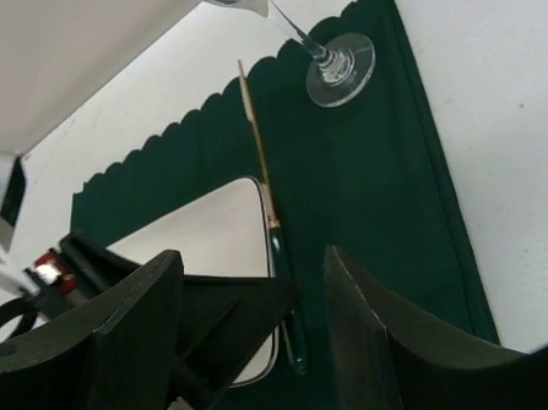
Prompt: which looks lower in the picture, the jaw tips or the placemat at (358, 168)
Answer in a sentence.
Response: In the picture, the jaw tips appear lower than the placemat at (358, 168).

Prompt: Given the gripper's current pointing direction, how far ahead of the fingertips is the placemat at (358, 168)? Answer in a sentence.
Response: Projected onto the approach axis, the distance from the fingertips to the placemat at (358, 168) comes to 6.2 in.

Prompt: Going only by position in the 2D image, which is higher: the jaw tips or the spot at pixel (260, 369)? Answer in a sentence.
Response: In the 2D image, the jaw tips appear higher than the spot at pixel (260, 369).

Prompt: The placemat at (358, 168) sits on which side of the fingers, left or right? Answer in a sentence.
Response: The lateral correction needed for the placemat at (358, 168) is to the right.

